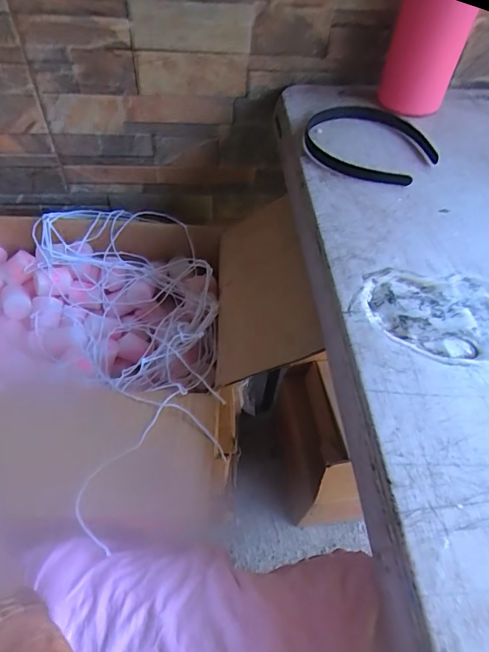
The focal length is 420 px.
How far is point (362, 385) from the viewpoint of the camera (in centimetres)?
27.8

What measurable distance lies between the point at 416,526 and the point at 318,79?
20.60 inches

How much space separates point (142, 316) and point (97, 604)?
14.96 inches

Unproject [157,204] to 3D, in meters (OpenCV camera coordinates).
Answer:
(-0.144, -0.199, 0.688)

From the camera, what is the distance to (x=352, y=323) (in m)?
0.31

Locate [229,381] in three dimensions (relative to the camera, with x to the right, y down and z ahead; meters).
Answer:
(-0.016, 0.058, 0.440)

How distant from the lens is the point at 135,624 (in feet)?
0.95

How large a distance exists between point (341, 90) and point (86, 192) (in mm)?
408

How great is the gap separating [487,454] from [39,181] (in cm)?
68.4

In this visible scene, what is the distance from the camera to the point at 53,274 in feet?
1.90

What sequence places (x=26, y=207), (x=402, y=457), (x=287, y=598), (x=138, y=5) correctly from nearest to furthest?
(x=402, y=457) → (x=287, y=598) → (x=138, y=5) → (x=26, y=207)

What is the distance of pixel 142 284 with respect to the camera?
23.67 inches

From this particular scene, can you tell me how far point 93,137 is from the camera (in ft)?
1.96

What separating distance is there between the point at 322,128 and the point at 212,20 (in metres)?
0.19

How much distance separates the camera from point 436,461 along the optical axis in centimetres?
24.6

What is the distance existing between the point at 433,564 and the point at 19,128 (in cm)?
68.0

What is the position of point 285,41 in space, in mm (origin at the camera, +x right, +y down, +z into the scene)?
(48, -332, 487)

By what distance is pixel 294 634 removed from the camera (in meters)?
0.27

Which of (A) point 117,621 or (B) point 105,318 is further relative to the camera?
(B) point 105,318

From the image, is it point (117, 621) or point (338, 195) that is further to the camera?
point (338, 195)

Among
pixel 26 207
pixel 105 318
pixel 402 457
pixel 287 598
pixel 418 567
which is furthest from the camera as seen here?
pixel 26 207

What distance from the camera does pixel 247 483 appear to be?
3.194 ft
